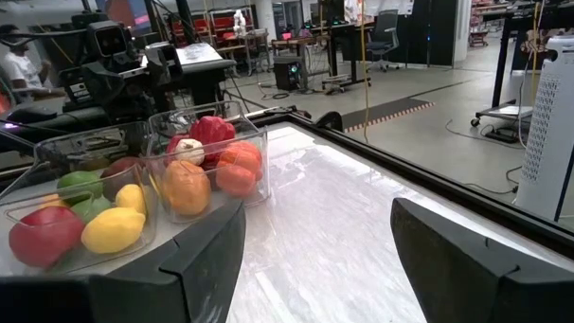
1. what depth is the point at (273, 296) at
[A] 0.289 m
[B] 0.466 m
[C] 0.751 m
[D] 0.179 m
A
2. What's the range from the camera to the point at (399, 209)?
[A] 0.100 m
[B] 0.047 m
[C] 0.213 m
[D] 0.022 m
A
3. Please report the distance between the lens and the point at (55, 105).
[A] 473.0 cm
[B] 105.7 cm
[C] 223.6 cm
B
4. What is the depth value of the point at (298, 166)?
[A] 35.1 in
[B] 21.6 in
B
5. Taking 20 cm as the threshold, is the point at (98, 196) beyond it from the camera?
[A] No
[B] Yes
B
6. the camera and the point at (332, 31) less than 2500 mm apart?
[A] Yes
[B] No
B
